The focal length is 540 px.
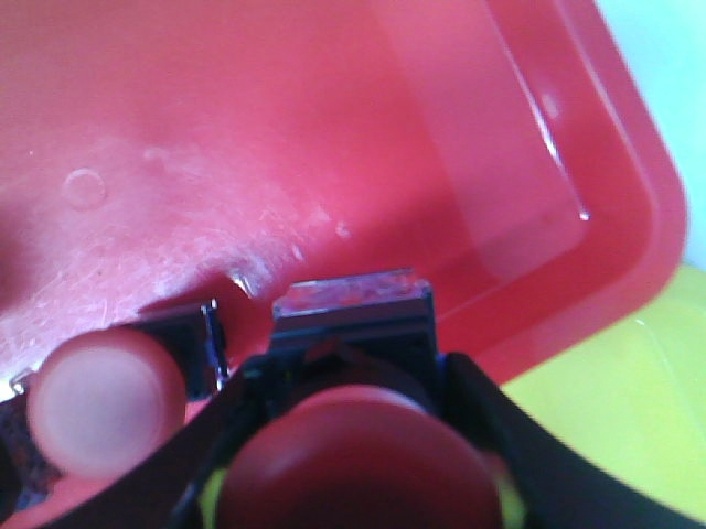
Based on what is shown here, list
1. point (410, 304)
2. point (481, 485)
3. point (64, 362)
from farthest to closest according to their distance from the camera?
1. point (64, 362)
2. point (410, 304)
3. point (481, 485)

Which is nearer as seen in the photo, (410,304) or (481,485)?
(481,485)

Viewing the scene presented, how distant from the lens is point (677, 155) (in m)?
0.227

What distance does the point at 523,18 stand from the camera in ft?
0.663

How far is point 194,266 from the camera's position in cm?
21.2

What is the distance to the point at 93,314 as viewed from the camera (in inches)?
8.26

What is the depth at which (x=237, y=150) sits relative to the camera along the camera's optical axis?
212 mm

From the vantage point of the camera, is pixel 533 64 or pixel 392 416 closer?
pixel 392 416

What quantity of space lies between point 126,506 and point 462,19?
8.19 inches

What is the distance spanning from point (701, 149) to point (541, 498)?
0.711ft

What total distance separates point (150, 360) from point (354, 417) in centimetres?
8.4

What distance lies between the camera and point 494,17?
216mm

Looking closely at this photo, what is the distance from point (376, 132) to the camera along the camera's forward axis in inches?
8.51

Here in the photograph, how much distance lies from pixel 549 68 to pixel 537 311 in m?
0.089

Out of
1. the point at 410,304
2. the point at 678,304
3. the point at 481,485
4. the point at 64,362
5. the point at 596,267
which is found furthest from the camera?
the point at 678,304

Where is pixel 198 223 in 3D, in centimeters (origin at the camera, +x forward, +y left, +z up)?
(21.2, 5.9, 1.1)

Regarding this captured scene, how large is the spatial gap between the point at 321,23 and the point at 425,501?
0.192 m

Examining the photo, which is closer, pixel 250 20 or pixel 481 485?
pixel 481 485

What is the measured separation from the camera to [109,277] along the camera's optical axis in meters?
0.210

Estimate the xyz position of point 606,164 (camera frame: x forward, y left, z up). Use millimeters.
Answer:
(199, -93, 32)

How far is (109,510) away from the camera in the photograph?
0.065 meters

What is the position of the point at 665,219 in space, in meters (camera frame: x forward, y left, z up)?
(0.187, -0.108, 0.011)
